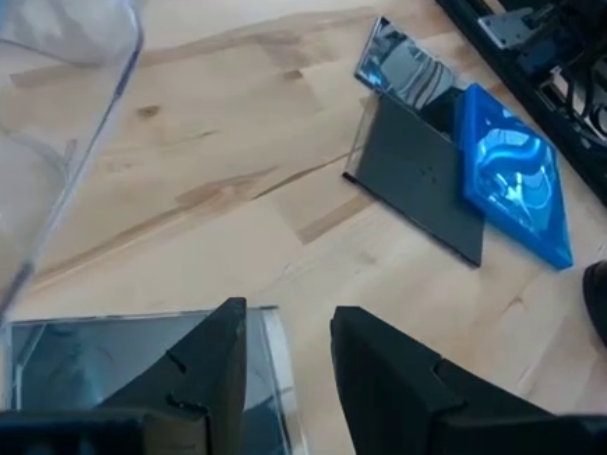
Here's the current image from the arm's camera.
How far off is the spot at (129, 48) from whoever took this picture (millimeters)?
approximately 315 mm

So which is further, the spot at (324, 9) or the spot at (431, 291)?
the spot at (324, 9)

For this image, determine the depth of the spot at (20, 34). Measure in millimeters.
approximately 268 mm

Which is farther from the spot the photo was taken from, the spot at (565, 318) or the spot at (13, 189)?
the spot at (565, 318)

What depth would a depth sensor at the camera report for the spot at (307, 430) (millimeters)?
approximately 269 mm

